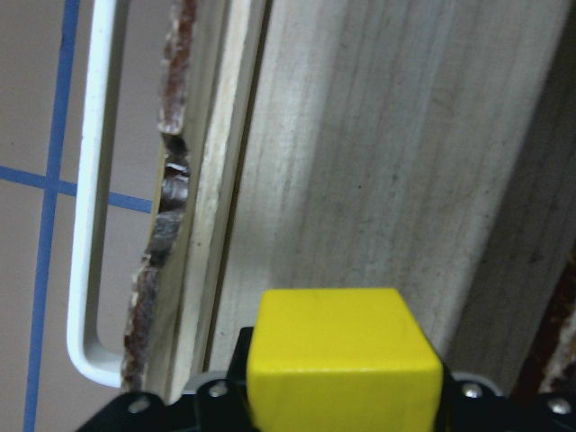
1. How much depth separates the block near (342, 355) from the point at (493, 60)? Measure in cm.
Something like 8.1 centimetres.
2. Camera-to-drawer floor near (378, 162) range? Measure in cm.
It's roughly 19.7 centimetres from the lens.
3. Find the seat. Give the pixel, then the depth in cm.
I can't spot any seat.
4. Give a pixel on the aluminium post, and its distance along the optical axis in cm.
I can't answer that: there isn't an aluminium post in the photo.
5. What is the depth value of the white handle? Measure in cm.
Approximately 16.3 centimetres.
